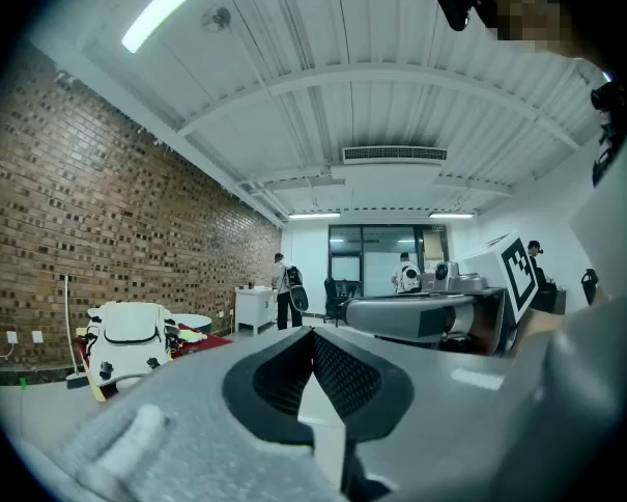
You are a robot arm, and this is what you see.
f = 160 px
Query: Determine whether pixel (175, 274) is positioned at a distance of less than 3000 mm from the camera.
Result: Yes.
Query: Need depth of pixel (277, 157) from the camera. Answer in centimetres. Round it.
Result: Close to 214 cm.
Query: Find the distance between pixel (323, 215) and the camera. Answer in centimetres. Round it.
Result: About 329 cm.
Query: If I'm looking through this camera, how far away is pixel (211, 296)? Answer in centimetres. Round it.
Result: It's 200 cm away.
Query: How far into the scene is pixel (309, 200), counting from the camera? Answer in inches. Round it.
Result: Depth: 142 in.
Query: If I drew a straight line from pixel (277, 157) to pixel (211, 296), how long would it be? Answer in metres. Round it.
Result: 2.31 m
